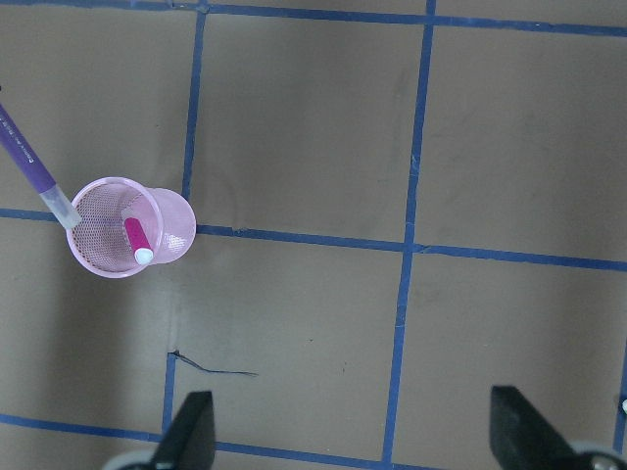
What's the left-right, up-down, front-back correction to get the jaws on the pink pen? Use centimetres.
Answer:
16.4 left, then 2.3 up, then 23.8 forward
